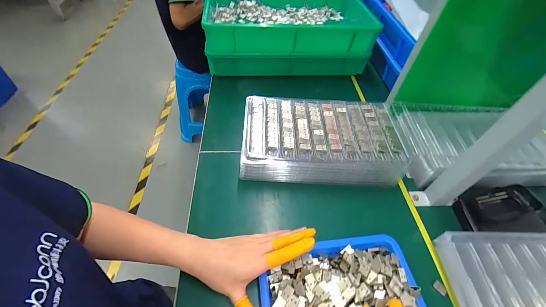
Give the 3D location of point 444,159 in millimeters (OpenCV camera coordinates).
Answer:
(315, 10, 457)

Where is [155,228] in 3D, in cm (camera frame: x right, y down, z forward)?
(-17.1, 10.9, 36.3)

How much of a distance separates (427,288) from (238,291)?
306 mm

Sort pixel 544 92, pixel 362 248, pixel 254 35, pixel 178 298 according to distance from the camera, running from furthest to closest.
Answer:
pixel 254 35 → pixel 362 248 → pixel 178 298 → pixel 544 92

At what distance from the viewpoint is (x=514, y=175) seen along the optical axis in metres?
0.462

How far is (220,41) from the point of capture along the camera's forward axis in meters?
0.580

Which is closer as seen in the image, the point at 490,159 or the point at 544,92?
the point at 544,92

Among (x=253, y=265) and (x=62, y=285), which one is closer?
(x=62, y=285)

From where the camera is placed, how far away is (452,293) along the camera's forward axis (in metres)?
0.364

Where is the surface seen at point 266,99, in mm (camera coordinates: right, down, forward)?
(-13, -110, 509)

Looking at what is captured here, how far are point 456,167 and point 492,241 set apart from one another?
0.124 metres

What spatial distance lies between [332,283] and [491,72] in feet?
1.786

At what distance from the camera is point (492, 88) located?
1.781 feet

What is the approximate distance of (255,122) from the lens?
1.528ft

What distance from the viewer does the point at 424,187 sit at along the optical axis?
470 millimetres

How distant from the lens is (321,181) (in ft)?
1.536

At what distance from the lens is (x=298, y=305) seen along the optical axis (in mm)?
320

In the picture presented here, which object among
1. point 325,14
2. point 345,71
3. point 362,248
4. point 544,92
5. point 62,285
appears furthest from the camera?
point 325,14

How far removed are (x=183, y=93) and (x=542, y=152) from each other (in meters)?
1.343

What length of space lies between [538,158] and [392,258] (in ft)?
1.167

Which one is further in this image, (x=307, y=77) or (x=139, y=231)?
(x=307, y=77)

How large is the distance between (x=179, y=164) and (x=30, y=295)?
162.7 centimetres

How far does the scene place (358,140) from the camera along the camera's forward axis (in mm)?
458
